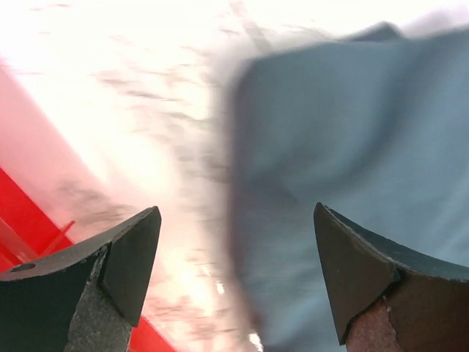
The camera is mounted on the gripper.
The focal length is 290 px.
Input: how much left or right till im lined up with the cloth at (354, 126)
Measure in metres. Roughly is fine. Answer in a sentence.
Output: The lateral shift required before the jaws line up with the cloth at (354, 126) is 0.09 metres to the right.
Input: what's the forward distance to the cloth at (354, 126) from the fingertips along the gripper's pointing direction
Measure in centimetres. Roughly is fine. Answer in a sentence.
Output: Looking down the gripper's axis, the fingertips are behind the cloth at (354, 126) by 9 centimetres.
